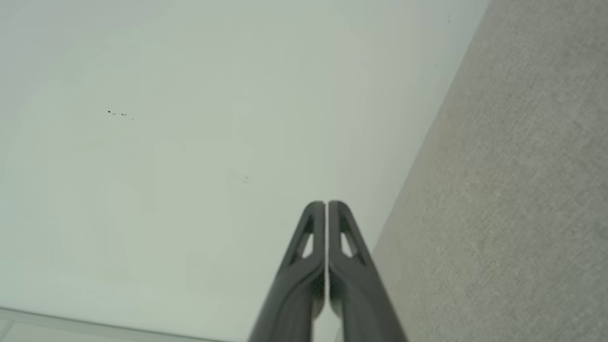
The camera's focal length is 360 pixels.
camera depth of the spot at pixel (519, 145) ... 230 mm
the spot at pixel (169, 159) ↔ the spot at pixel (487, 34) distance ... 616 mm
less depth (the spot at pixel (63, 136) vs the spot at pixel (487, 34)) ... The spot at pixel (487, 34)
the spot at pixel (499, 2) depth value ... 312 mm
the spot at pixel (201, 242) rearward offset from the spot at pixel (169, 159) ... 118 mm
